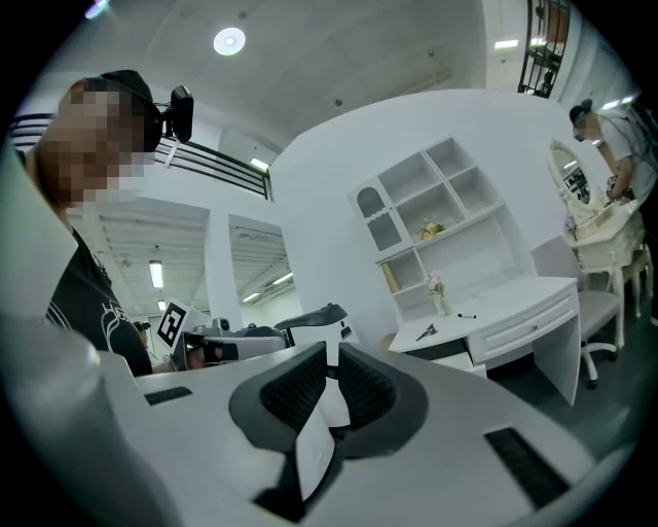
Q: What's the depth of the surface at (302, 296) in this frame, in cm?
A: 196 cm
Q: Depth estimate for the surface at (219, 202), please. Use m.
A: 1.59 m
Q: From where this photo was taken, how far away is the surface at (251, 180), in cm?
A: 247 cm
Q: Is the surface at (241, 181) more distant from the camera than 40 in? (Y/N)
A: Y
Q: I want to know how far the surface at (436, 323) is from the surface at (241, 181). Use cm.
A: 322 cm
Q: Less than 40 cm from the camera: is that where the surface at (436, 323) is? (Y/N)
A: N
